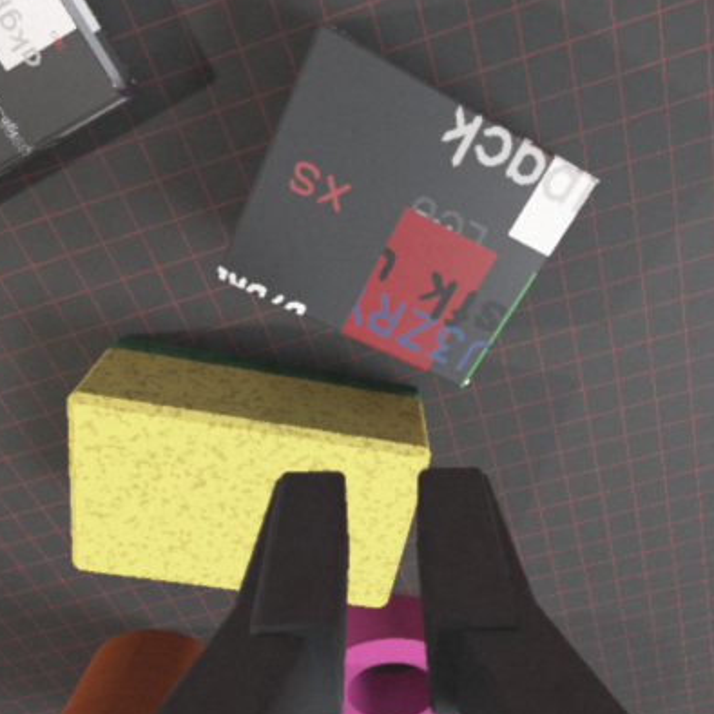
Work out how far left or right the sponge at (220, 455) is from the claw.
It comes to 0.04 m left.
Along the gripper frame's vertical axis, how far is the box at (399, 211) from where the gripper points?
Around 0.03 m up, I think.
how far is pixel (522, 345) in front of gripper along the direction its pointing
Approximately 0.08 m.
Which way should you move, and how far in each direction, so you point directly at the roll of tape at (386, 693)?
0.00 m right and 0.15 m down should do it.
Could you work out how far sideways the hand has to go to line up with pixel (522, 345)?
0.04 m right to line up with pixel (522, 345).
Is pixel (35, 470) on the gripper's right or left side?
For pixel (35, 470), it's left.
